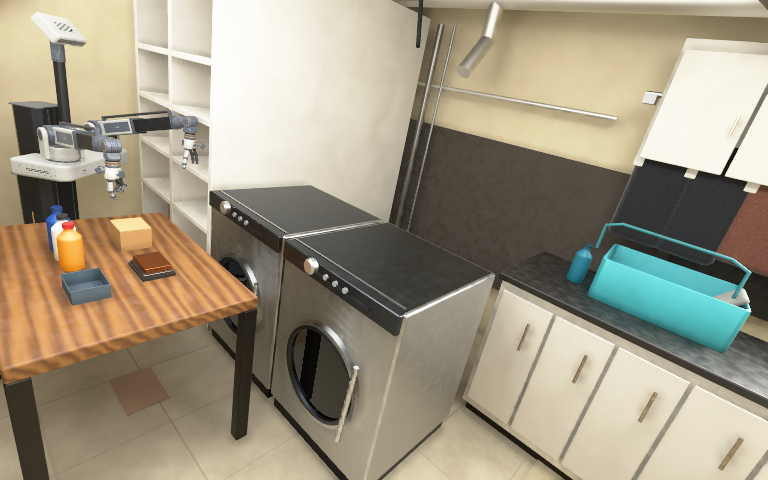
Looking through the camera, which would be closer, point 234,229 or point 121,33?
point 234,229

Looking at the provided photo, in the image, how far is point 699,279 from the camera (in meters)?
1.97

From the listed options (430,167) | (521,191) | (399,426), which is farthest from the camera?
(430,167)

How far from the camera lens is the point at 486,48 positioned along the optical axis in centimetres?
253.4

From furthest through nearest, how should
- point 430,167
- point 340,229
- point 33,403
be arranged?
point 430,167
point 340,229
point 33,403

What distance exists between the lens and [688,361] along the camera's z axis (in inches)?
61.05

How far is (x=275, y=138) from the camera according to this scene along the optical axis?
243.0 centimetres

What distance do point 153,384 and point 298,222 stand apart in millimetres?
1226

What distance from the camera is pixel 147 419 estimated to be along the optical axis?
6.299 ft

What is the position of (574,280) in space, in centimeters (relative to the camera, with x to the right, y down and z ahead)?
(104.3, 22.2, 209.0)

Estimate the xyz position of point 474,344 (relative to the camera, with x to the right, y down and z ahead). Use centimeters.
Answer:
(73.2, 84.5, 308.6)

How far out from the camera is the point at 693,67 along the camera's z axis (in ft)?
6.29

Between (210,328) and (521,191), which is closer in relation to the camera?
(210,328)

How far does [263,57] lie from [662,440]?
2.75 metres

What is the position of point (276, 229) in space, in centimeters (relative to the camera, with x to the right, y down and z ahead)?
(-52.4, -5.1, 186.0)

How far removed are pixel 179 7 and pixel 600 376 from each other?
307.3cm

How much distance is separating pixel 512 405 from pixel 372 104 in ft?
7.43

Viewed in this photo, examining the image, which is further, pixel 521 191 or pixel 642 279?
pixel 521 191

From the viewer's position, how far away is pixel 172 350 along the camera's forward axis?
7.836 ft

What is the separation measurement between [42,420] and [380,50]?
9.557 feet

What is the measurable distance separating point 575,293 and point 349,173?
1.83 m

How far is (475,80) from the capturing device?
300.3 centimetres

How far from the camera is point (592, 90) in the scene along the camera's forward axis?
2.48 m
